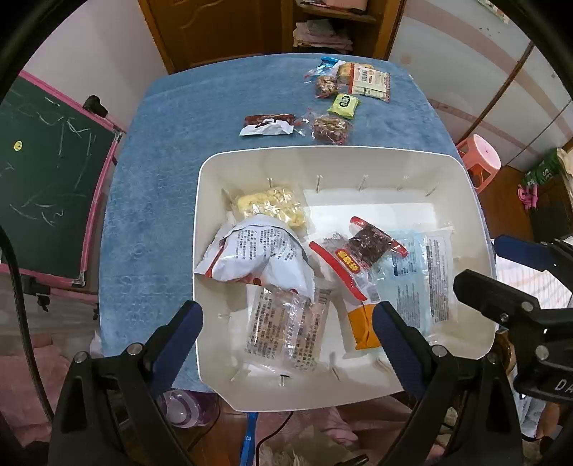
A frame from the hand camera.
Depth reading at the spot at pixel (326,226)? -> about 27.2 cm
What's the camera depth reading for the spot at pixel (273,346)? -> about 19.8 cm
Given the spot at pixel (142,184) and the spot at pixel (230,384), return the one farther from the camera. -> the spot at pixel (142,184)
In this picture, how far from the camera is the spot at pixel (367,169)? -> about 24.0 cm
